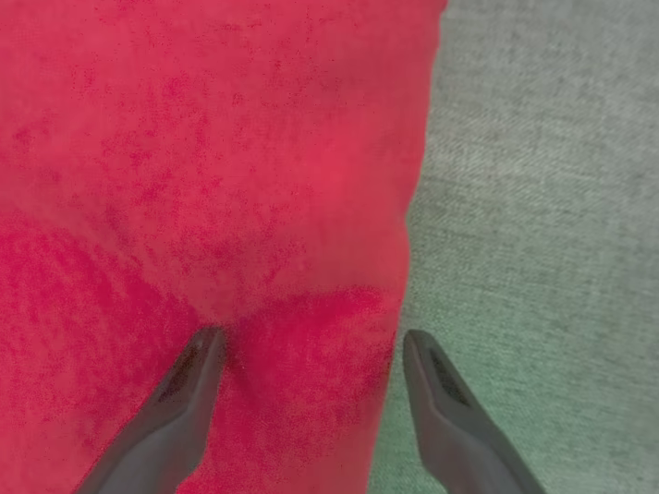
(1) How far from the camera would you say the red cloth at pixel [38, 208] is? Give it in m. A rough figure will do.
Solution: 0.11 meters
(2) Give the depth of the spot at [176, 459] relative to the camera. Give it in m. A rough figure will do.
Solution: 0.08 meters
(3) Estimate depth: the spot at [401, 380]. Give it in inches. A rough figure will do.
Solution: 5 inches
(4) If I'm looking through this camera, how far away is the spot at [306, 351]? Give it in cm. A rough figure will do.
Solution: 10 centimeters
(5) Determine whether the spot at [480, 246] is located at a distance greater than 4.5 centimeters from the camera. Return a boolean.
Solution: True
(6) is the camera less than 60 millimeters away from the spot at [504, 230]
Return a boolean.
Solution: False
